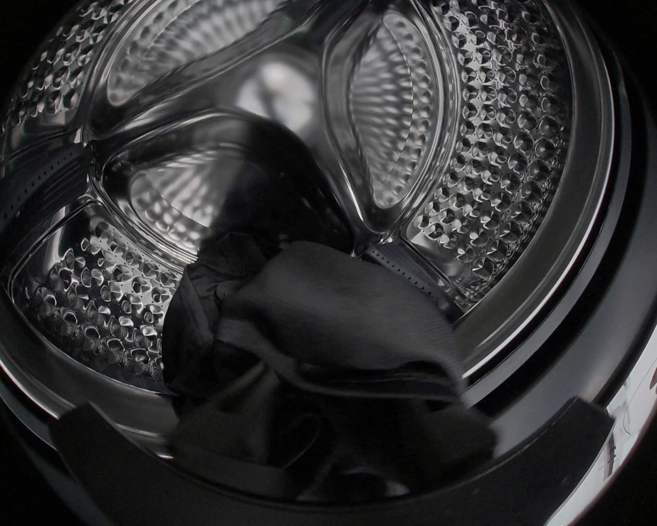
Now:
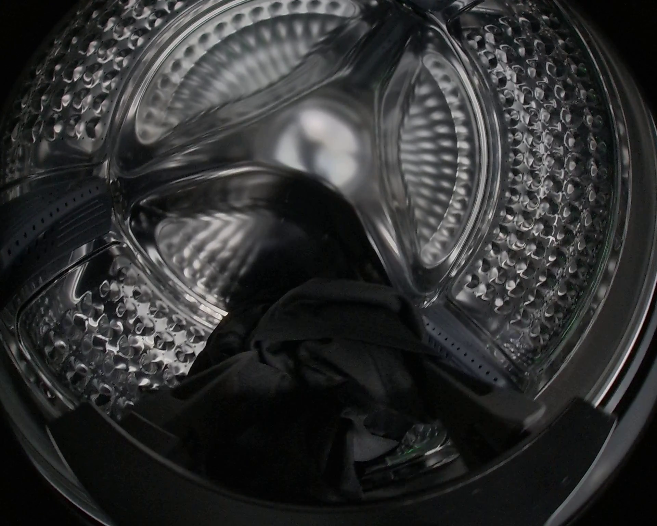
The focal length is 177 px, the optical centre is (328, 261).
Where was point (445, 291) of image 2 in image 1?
[399, 232]
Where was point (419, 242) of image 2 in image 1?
[372, 184]
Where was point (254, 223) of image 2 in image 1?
[220, 167]
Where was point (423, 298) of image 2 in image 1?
[378, 237]
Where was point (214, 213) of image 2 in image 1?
[181, 161]
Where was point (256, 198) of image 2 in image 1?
[221, 143]
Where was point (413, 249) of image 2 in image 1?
[367, 190]
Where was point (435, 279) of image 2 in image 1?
[389, 222]
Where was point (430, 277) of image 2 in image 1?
[385, 218]
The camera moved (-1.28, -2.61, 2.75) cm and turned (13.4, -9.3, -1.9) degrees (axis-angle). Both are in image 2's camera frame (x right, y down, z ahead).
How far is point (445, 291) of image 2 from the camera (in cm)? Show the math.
In image 1: (399, 232)
Lens distortion: too large to triangulate
Estimated depth ≈ 24.5 cm
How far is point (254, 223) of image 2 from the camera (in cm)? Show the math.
In image 1: (220, 167)
Lens distortion: too large to triangulate
Estimated depth ≈ 17.1 cm
